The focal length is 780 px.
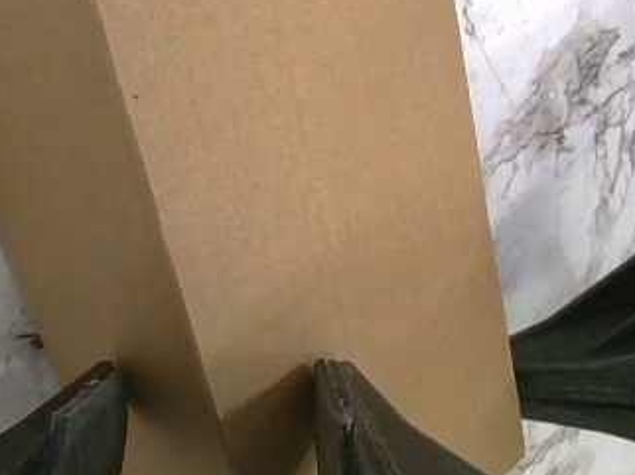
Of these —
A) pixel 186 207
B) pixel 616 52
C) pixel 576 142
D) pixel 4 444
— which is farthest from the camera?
pixel 616 52

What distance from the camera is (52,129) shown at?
129mm

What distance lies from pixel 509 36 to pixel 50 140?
0.660 feet

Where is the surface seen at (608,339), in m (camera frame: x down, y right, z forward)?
(0.029, 0.081, 0.220)

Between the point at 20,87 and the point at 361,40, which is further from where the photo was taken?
the point at 361,40

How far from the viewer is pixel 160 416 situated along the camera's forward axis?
14.2cm

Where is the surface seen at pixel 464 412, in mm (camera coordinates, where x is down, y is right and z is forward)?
(41, 34, 182)

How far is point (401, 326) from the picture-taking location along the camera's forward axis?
0.537 ft

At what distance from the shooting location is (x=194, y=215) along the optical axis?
125 millimetres

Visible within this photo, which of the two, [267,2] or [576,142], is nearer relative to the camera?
[267,2]

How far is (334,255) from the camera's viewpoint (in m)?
0.15

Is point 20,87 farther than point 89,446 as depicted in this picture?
Yes

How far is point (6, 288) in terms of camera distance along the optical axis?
15.8cm

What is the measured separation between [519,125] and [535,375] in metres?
0.11

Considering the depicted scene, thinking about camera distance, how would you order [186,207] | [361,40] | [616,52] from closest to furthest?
[186,207] → [361,40] → [616,52]

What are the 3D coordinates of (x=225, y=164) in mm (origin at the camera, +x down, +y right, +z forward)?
(-12, -16, 130)

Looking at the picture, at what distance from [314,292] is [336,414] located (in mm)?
37

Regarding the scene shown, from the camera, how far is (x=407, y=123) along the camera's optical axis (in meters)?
0.16

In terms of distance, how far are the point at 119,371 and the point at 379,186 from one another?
0.205 ft

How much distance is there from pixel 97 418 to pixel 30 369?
0.180 feet

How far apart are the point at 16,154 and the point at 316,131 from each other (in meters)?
0.06

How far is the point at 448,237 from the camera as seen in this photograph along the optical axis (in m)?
0.17

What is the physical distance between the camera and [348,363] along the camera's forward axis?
14.1cm
